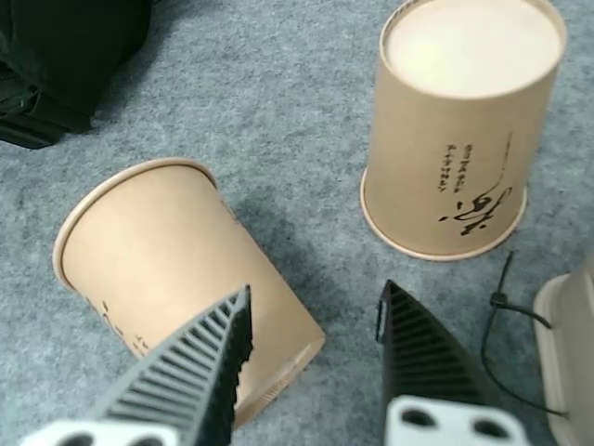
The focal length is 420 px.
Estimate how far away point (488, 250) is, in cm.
20.3
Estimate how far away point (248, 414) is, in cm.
17.8
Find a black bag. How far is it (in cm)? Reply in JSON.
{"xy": [62, 46], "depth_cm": 27.3}
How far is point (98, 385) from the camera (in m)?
0.207
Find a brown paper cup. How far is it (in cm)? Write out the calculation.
Location: (151, 246)
Endpoints: (129, 348), (245, 231)
Apparent span = sqrt((245 - 129)^2 + (348 - 231)^2) = 165 px
Actual span: about 6.3 cm
Distance = focal length * actual span / apparent span = 420 * 6.3 / 165 = 16.0 cm
